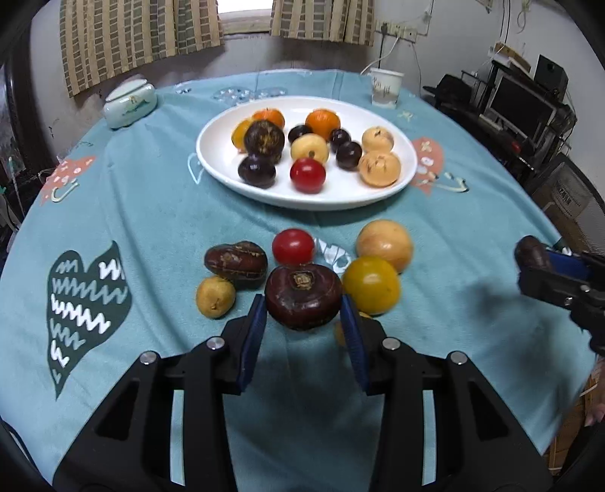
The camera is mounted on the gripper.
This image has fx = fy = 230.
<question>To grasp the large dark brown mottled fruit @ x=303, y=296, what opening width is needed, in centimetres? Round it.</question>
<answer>4 centimetres</answer>
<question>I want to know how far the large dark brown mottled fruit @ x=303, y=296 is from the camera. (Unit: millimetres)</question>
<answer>112 millimetres</answer>
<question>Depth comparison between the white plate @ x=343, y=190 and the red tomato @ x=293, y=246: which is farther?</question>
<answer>The white plate</answer>
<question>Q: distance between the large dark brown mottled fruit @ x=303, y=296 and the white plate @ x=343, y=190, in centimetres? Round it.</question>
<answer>14 centimetres</answer>
